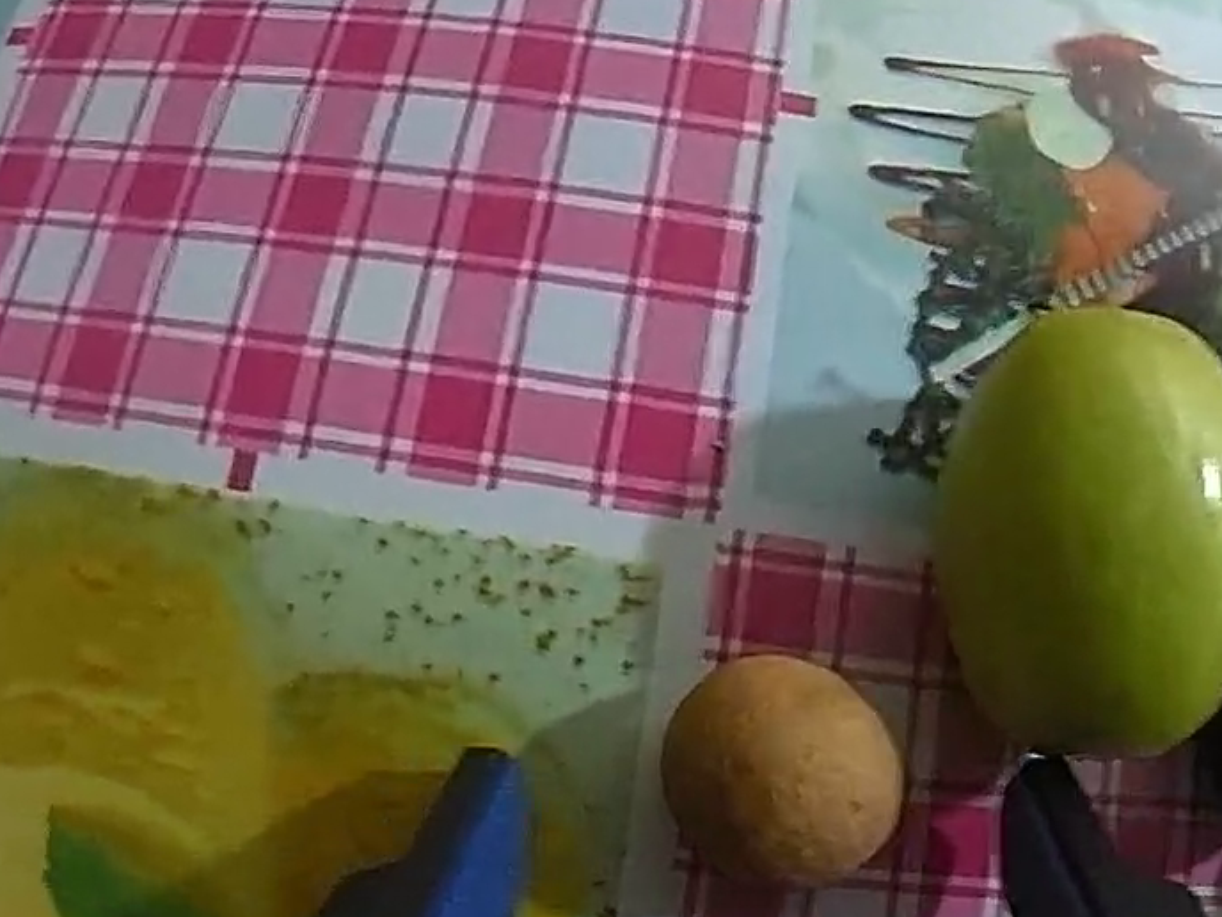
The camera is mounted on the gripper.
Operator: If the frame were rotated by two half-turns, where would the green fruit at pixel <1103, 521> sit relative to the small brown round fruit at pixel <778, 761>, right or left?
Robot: right
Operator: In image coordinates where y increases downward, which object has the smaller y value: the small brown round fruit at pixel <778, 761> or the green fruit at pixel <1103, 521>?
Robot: the green fruit
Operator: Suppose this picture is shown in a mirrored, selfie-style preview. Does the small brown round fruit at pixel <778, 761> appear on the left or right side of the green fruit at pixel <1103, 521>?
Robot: right
